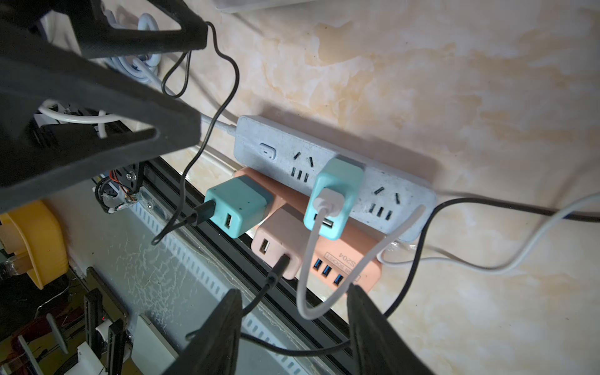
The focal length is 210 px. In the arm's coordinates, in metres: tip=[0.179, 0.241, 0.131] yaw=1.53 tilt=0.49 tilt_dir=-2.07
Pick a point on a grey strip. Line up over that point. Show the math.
Grey strip: at (286, 146)
Going straight down, the gripper lands at: (298, 296)
Offset right in the picture ≈ -0.054 m
Offset up in the picture ≈ 0.055 m
Picture right, in the arm's axes = (cos(yaw), sin(yaw)) = (cos(1.53), sin(1.53)) = (0.041, 0.999)
Picture up, in the arm's axes = (-sin(yaw), cos(yaw)) = (-0.999, 0.041)
Move = offset right * picture right + offset up * picture up = -0.054 * (0.041, 0.999) + 0.055 * (-0.999, 0.041) = (-0.057, -0.052) m
New position = tip + move = (0.179, 0.241) + (-0.057, -0.052) = (0.122, 0.189) m
Distance to move = sqrt((-0.057)^2 + (-0.052)^2) = 0.077 m
Lined up to begin with (within 0.02 m)? 0.077 >= 0.02, so no
